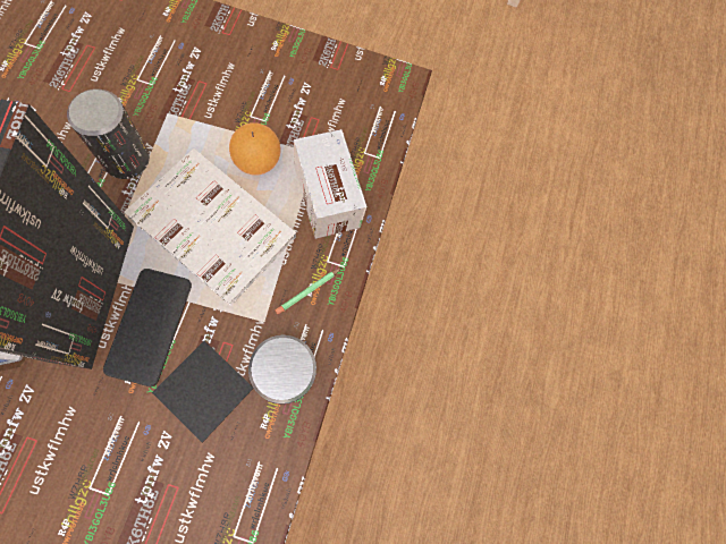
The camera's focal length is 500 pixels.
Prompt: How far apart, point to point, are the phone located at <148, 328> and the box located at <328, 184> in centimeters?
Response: 30.1

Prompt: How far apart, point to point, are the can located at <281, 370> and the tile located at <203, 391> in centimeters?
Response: 10.8

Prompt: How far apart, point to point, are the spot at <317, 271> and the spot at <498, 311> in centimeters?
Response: 105.5

